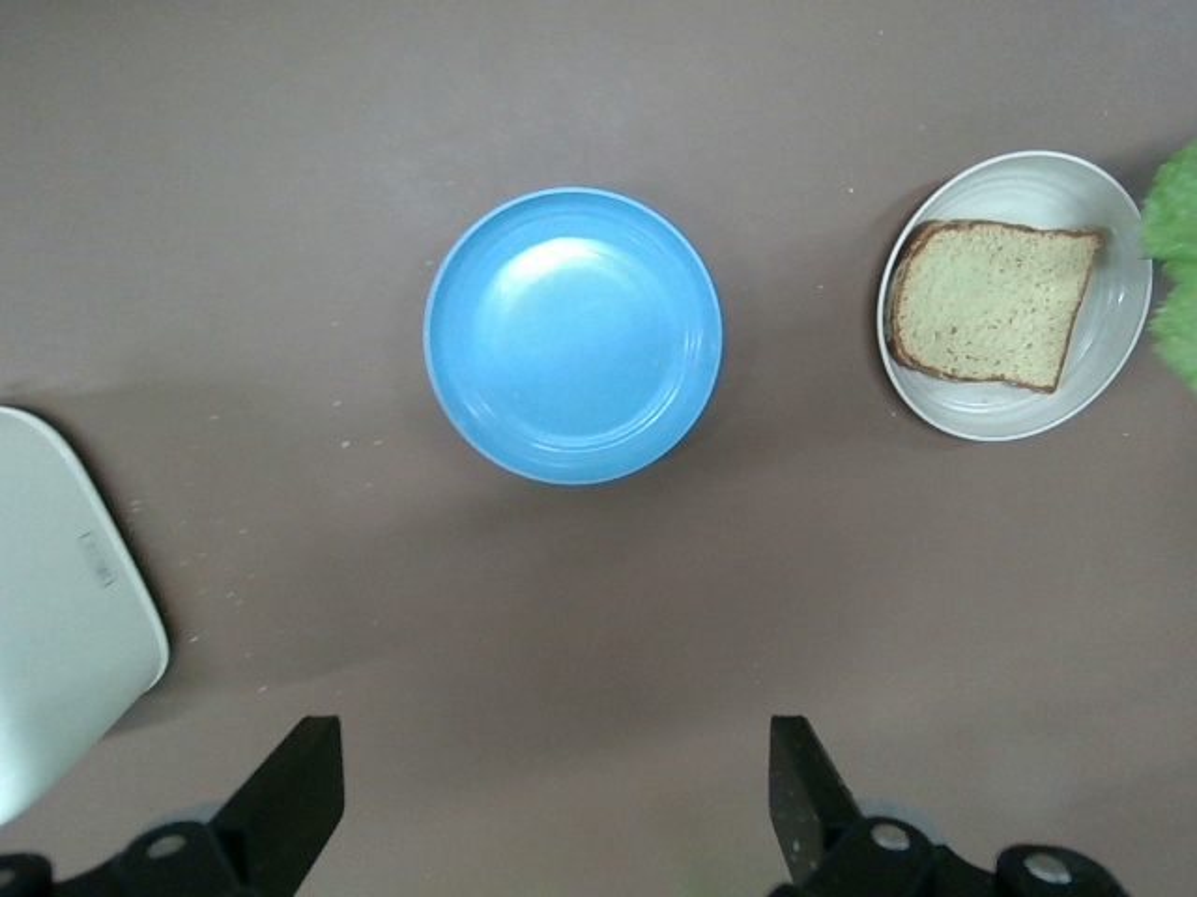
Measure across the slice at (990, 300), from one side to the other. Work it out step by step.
Real size ≈ 10.7 cm
Edge pixels: (979, 380), (1001, 223)
Apparent size = √((1001 − 979)² + (380 − 223)²) = 159 px
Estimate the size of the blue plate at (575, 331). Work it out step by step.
Real size ≈ 19.9 cm
Edge pixels: (425, 336), (721, 336)
Apparent size = 721 − 425 = 296 px
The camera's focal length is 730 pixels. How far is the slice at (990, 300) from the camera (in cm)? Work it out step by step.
Depth = focal length × real size ÷ apparent size = 730 × 10.7 ÷ 159 = 49.1 cm
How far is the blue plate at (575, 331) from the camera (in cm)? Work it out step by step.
Depth = focal length × real size ÷ apparent size = 730 × 19.9 ÷ 296 = 49.1 cm
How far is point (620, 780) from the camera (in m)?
0.614
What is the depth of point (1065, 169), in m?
0.483
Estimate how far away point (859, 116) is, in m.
0.480
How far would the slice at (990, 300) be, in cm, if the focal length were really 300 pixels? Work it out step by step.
Depth = focal length × real size ÷ apparent size = 300 × 10.7 ÷ 159 = 20.2 cm
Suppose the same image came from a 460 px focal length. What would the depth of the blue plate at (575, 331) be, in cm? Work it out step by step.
Depth = focal length × real size ÷ apparent size = 460 × 19.9 ÷ 296 = 30.9 cm
